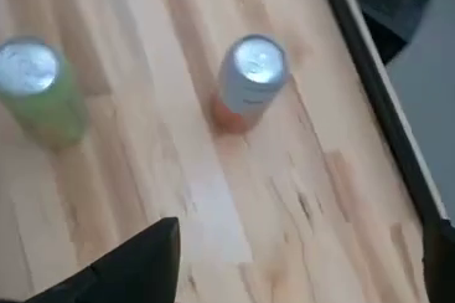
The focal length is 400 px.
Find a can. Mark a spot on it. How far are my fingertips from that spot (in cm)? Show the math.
Where the fingertips would meet: at (305, 237), depth ≈ 10.9 cm
Can: at (30, 72), depth ≈ 32.3 cm
Forward = object depth − fingertip depth = 32.3 − 10.9 = 21.4 cm
Right of the fingertips ≈ -20.4 cm
Down from the fingertips ≈ -9.8 cm
Straight-line distance = √(forward² + right² + down²) = √(21.4² + (-20.4)² + (-9.8)²) = 31.1 cm
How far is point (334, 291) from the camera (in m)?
0.477
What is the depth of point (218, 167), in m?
0.475
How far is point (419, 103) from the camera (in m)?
1.608
